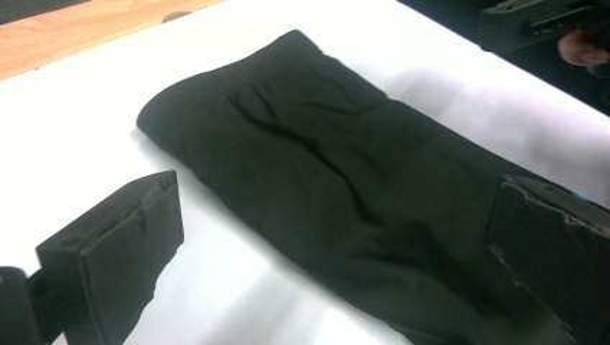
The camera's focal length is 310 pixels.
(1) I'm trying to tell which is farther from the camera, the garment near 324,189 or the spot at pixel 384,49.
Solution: the spot at pixel 384,49
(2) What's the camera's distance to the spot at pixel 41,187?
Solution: around 0.18 meters
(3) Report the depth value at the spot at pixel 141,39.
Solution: around 0.28 meters
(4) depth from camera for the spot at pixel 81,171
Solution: around 0.20 meters
